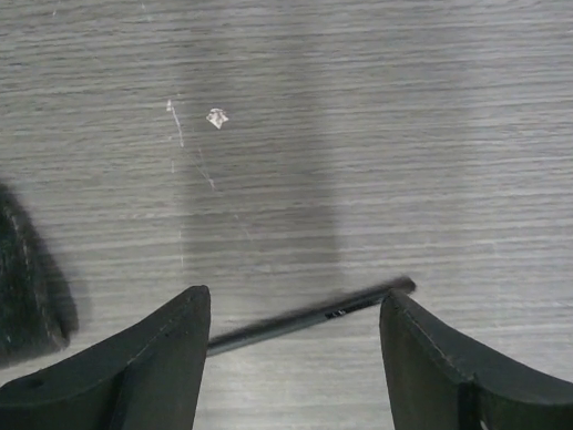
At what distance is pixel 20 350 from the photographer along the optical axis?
7.38 inches

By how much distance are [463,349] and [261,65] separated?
0.452ft

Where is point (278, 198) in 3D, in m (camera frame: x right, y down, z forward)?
(-0.003, -0.006, 0.197)

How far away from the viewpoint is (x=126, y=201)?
19.8 centimetres

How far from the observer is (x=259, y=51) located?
19.0 cm

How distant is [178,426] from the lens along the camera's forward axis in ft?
0.362

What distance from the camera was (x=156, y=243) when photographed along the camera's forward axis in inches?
7.88

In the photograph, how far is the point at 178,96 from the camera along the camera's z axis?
0.192m

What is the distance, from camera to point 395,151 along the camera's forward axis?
0.193 metres

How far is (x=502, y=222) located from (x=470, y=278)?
2.7 centimetres

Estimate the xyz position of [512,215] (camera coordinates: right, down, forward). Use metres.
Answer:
(0.094, 0.000, 0.196)

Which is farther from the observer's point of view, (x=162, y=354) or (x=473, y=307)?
(x=473, y=307)

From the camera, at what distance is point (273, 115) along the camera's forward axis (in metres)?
0.193

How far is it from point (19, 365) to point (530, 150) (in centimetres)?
23.2

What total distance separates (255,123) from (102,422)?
14.2 cm

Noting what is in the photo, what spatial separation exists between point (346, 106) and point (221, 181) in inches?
2.29

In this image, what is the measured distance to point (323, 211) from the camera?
0.197 metres

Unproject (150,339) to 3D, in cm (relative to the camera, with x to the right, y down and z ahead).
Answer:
(-2.8, 2.6, 9.8)

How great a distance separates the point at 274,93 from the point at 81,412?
0.493 feet
